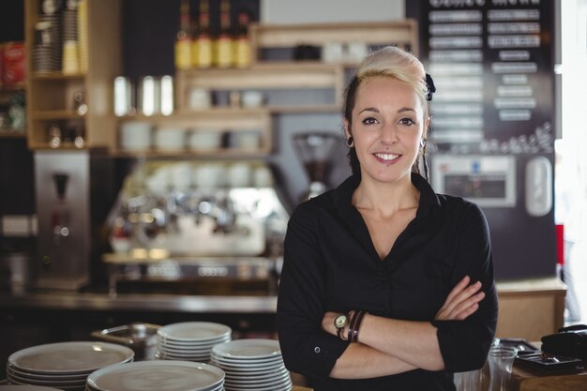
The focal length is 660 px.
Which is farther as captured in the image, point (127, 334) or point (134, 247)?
point (134, 247)

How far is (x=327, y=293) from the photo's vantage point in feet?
5.34

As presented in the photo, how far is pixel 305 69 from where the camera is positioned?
4.45 meters

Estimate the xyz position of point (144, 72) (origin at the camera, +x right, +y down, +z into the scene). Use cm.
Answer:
(-109, -90, 481)

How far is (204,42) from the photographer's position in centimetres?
442

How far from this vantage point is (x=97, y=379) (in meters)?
1.48

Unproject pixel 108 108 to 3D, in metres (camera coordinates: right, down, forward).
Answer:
(-1.28, -0.60, 4.54)

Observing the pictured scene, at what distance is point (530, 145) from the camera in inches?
165

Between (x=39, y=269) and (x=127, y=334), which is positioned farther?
(x=39, y=269)

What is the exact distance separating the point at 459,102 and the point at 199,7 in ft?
6.50

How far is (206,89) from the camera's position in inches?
181

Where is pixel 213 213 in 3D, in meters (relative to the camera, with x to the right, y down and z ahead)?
(-0.51, 0.11, 4.20)

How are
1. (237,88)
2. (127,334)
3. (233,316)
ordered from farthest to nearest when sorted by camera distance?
(237,88) > (233,316) > (127,334)

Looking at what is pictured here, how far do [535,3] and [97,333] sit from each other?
348cm

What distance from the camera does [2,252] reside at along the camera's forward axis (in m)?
4.52

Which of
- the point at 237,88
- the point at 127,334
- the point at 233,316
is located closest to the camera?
the point at 127,334

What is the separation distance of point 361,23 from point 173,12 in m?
1.42

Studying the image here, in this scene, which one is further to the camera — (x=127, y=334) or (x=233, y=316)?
(x=233, y=316)

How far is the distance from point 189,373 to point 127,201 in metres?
2.84

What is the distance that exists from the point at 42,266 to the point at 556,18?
3.77 m

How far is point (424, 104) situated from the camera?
167 centimetres

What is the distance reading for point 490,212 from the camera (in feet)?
13.8

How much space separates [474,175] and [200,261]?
1824 mm
